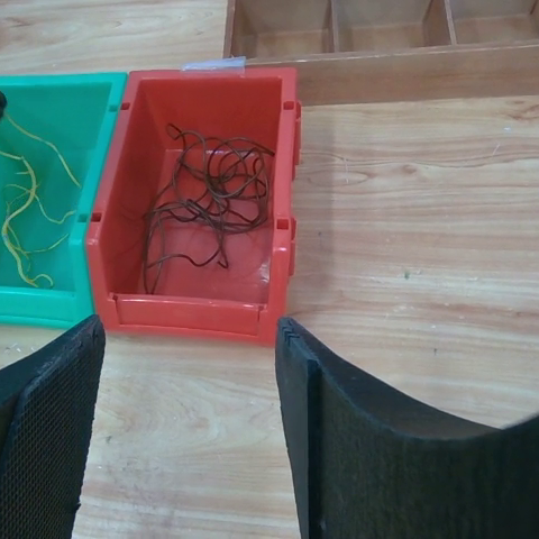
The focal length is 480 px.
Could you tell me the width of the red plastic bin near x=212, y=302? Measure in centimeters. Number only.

11.9

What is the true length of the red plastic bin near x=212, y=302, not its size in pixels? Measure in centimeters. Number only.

17.9

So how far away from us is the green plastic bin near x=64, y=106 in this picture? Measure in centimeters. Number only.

37.0

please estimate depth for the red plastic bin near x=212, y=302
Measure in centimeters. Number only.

29.7

